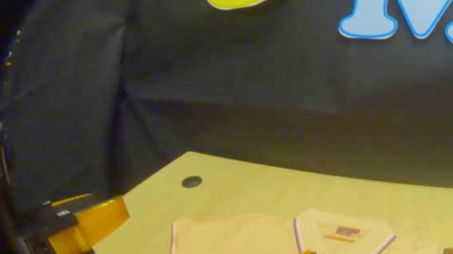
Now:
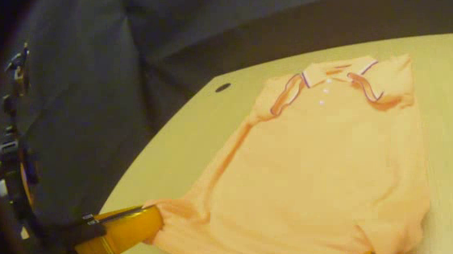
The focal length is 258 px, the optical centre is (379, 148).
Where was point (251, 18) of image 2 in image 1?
[248, 100]
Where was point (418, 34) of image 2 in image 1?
[446, 182]
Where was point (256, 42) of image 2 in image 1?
[245, 133]
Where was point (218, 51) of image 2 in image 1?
[198, 124]
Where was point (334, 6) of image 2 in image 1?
[358, 124]
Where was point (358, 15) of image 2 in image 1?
[383, 145]
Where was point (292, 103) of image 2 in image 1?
out of view
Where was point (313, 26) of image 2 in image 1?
[321, 140]
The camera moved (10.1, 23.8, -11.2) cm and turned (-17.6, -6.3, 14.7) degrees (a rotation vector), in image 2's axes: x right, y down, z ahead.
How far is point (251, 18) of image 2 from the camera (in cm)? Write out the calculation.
Same point in image 1: (248, 100)
Lens distortion: too large to triangulate
Estimated depth ≈ 61.7 cm
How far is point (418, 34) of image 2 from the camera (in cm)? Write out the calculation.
Same point in image 1: (446, 182)
Lens distortion: too large to triangulate
Estimated depth ≈ 67.0 cm
